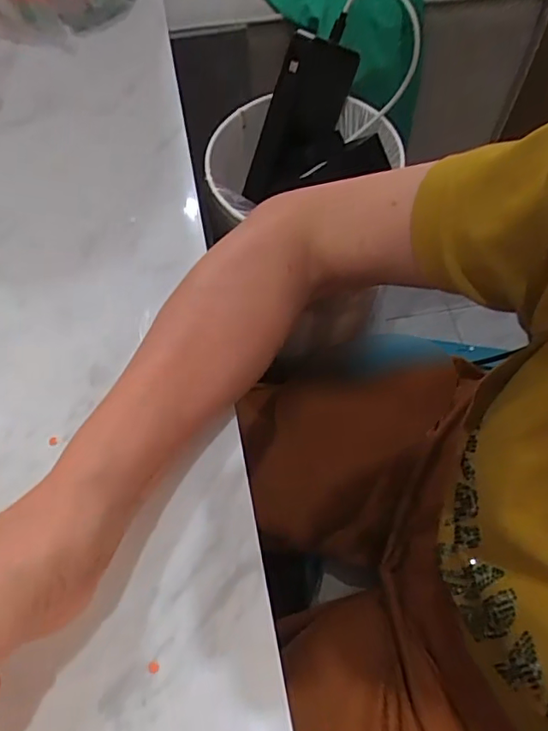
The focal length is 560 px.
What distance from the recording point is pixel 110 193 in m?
0.42

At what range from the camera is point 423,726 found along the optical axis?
1.423 ft

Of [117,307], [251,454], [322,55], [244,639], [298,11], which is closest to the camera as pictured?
[244,639]

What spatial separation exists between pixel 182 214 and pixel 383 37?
1.415 feet

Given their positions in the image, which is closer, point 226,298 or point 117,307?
point 226,298

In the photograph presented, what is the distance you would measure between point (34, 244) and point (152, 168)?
10.7 cm

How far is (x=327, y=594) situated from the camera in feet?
1.85

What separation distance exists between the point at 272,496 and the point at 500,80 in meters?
0.68

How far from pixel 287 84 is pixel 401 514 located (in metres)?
0.39

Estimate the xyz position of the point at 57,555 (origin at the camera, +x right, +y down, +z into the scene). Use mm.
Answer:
(-83, 73, 213)

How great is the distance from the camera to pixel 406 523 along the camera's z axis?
0.51m

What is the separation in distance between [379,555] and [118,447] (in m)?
0.35

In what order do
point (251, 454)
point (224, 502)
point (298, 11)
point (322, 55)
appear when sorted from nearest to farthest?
point (224, 502) < point (322, 55) < point (251, 454) < point (298, 11)

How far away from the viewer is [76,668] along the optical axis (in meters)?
0.28

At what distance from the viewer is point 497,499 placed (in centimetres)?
30.4

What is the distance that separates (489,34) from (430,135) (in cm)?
14.2

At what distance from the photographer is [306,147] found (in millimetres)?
489

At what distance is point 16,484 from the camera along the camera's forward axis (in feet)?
1.05

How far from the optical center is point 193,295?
30.9 cm

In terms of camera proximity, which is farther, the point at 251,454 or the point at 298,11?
the point at 298,11

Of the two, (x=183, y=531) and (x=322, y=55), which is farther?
(x=322, y=55)

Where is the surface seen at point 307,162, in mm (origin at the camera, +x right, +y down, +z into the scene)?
(30, -182, 499)

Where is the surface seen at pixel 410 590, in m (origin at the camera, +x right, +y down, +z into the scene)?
(0.114, 0.188, 0.465)
